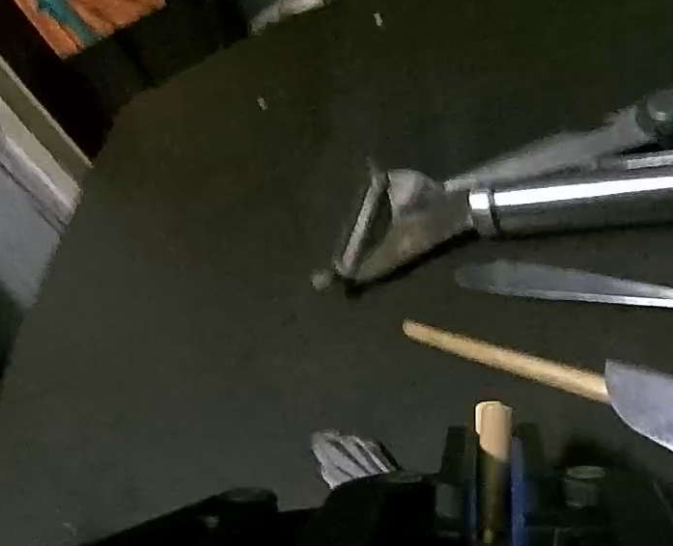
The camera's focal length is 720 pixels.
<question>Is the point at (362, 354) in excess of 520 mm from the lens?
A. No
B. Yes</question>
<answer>A</answer>
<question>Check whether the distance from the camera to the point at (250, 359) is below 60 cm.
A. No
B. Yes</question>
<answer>B</answer>
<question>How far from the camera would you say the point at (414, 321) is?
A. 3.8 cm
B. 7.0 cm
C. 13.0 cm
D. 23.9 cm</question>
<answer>D</answer>
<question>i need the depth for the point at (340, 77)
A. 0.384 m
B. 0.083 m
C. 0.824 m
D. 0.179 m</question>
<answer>A</answer>
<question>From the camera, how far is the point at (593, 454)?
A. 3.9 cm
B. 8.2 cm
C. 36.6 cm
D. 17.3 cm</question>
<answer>D</answer>
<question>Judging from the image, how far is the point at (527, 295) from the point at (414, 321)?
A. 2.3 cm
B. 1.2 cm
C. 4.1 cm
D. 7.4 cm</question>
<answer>C</answer>
